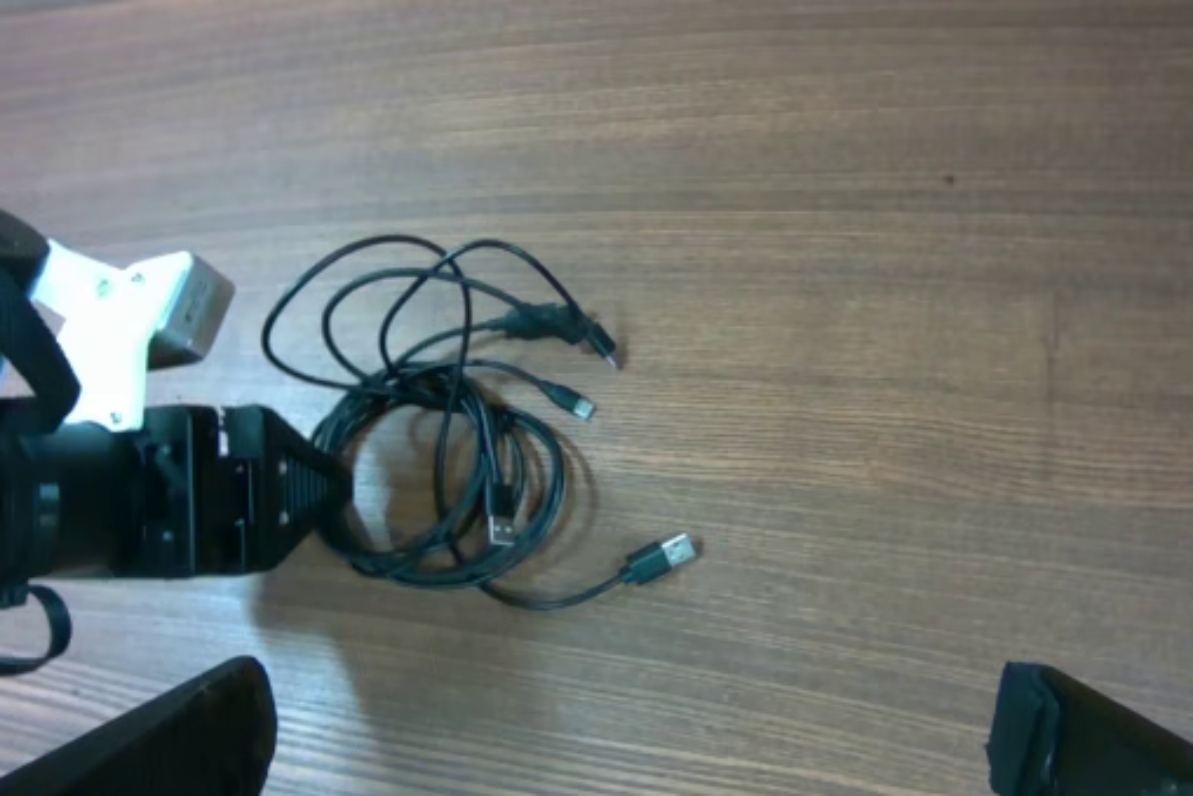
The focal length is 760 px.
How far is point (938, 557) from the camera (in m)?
0.32
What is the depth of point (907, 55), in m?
0.43
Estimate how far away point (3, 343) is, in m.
0.22
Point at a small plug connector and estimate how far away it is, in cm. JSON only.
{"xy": [665, 555], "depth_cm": 34.1}
